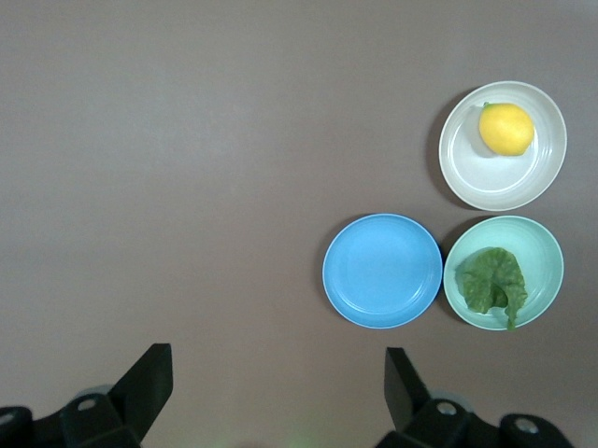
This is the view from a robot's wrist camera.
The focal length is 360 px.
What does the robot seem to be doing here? Sorting food onto plates
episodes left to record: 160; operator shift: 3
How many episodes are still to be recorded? There are 160 episodes left to record.
how far away is the lemon near <505, 127> from the camera in this shot
Roughly is fine. Spell it out. Fifty-two centimetres
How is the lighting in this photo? The lighting is soft and fairly even, with gentle shadows beside the plates.
In the actual world, the lemon near <505, 127> is how far from the mint plate near <543, 251>? Roughly is fine. Spell it out. Twenty-three centimetres
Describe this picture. Two black gripper fingers reach in from the bottom edge over a plain grey-beige surface with three plates, one holding a yellow lemon, one holding a green leaf and one empty.
